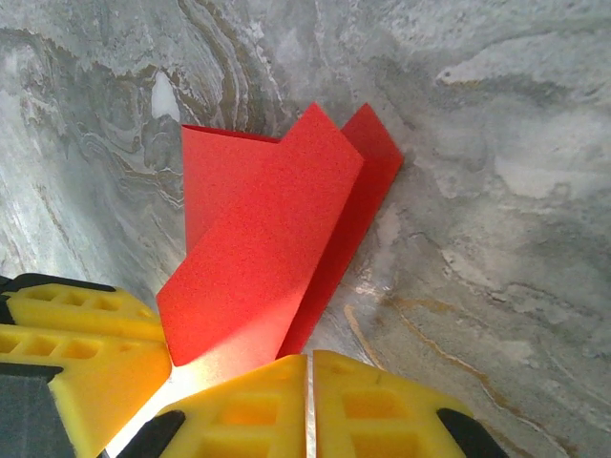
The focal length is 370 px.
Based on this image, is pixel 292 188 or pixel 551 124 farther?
pixel 292 188

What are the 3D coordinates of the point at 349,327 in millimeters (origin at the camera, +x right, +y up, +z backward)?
(12, -27, -102)

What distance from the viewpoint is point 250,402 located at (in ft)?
0.235

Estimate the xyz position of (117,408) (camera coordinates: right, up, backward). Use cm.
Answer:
(-6.4, -6.1, -12.4)

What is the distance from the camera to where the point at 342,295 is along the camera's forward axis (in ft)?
0.332

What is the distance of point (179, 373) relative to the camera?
0.135 m

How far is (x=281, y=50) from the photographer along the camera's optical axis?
98 mm

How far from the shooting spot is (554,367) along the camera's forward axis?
0.069 meters

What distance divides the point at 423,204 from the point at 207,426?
0.059 meters

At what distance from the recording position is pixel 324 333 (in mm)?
109

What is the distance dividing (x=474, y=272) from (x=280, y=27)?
7.7 centimetres

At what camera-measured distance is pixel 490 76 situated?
6.6cm

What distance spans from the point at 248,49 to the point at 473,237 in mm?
79

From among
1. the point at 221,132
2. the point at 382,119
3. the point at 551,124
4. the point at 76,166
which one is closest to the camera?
the point at 551,124

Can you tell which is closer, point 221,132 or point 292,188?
point 292,188

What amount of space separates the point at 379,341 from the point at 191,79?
10.4 cm

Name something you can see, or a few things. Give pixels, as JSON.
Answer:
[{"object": "raised wing", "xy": [267, 239]}]

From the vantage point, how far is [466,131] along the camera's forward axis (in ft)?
0.233
